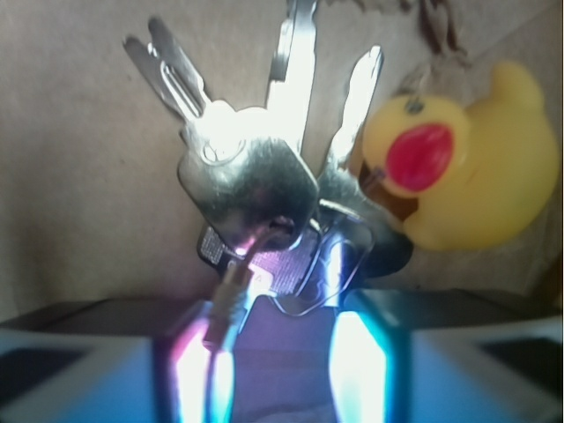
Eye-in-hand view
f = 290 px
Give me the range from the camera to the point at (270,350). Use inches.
2.9 inches.
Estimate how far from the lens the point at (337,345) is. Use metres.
0.073 metres.
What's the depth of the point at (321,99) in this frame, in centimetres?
6.1 centimetres.
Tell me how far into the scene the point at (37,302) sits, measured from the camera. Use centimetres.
6.0 centimetres.
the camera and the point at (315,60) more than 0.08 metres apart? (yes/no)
No.
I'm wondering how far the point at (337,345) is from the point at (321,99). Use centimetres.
5.9 centimetres.
